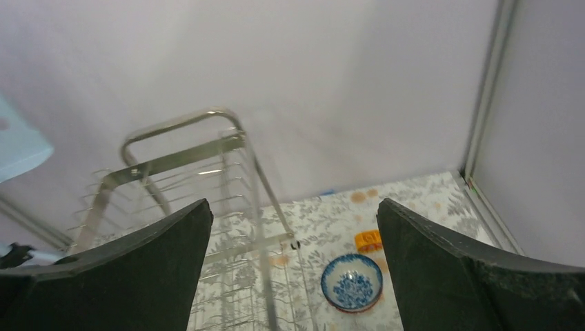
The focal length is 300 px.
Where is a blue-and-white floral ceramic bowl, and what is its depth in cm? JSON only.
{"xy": [352, 274], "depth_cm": 62.3}
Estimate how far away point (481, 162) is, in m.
0.722
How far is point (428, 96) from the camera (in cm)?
64.2
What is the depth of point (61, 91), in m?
0.579
